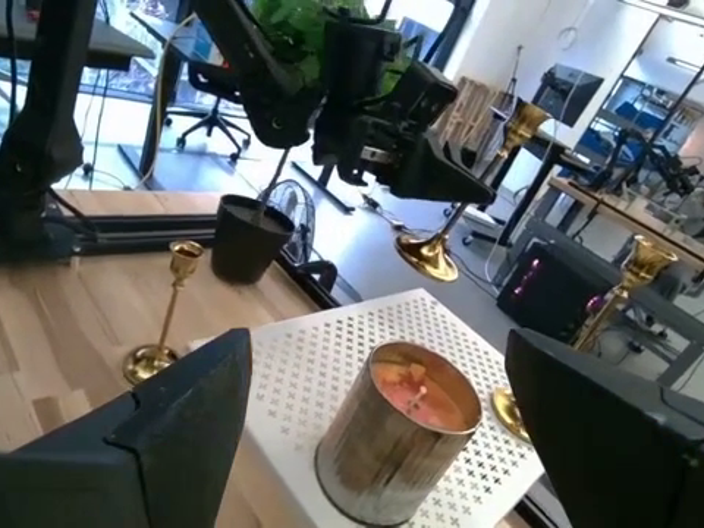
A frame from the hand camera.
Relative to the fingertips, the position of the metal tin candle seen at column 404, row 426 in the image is lower.
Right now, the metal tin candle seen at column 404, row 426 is 16.4 cm from the gripper tips.
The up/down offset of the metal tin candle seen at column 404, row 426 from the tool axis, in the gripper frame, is 11.6 cm down.
